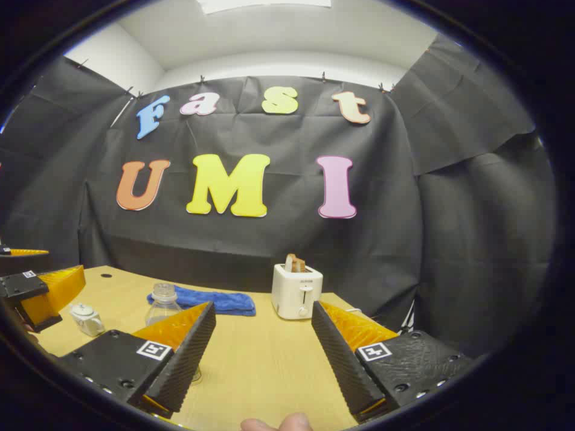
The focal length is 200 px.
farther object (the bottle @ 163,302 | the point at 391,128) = point at 391,128
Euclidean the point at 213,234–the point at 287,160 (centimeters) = 49.5
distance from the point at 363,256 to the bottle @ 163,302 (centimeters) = 75.1
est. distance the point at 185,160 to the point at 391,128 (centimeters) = 112.9
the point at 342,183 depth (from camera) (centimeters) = 79.4
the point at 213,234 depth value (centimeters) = 76.8
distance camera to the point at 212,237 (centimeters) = 76.6
